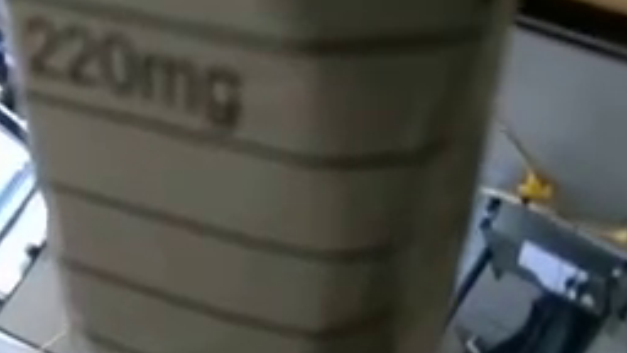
Which object has the greater depth, pixel 500,241 or pixel 99,351? Tell me briefly. Answer: I'd go with pixel 500,241.
am i right that pixel 569,204 is further from camera than pixel 625,172
Answer yes or no. Answer: Yes.
the depth at pixel 598,133, in feet? Tell me briefly. Answer: The depth is 8.1 ft.
Estimate the true distance between pixel 500,241 and pixel 532,265. Give it in feet. Tell me briefly. Answer: About 0.5 ft.
Depth reading at pixel 397,241, in feet? Tell me briefly. Answer: It's roughly 0.2 ft from the lens.
